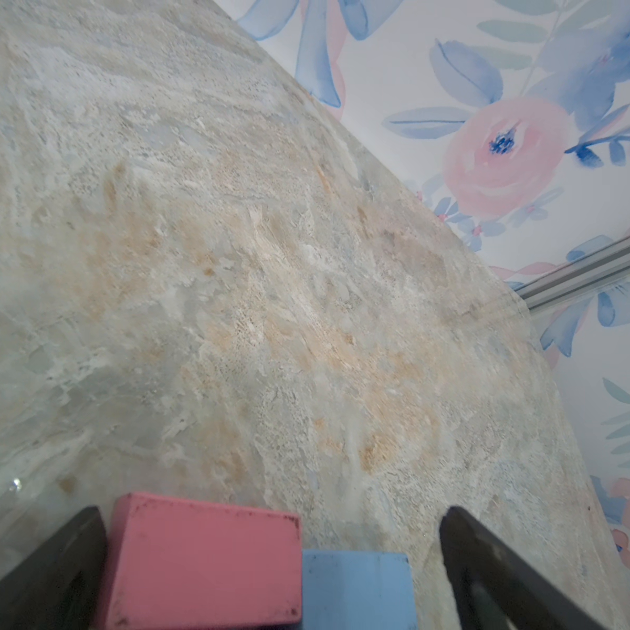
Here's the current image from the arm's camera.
Question: Sideways distance, fingertips to the pink block at column 205, row 562 (inches)?
Answer: left: 0.8

Question: Is the light blue block at column 356, row 589 found on the right side of the jaws from the camera's view?
Answer: Yes

Question: By how much should the gripper move forward to bring its tips level with the light blue block at column 356, row 589 (inches)? Number only.
Answer: 0.4

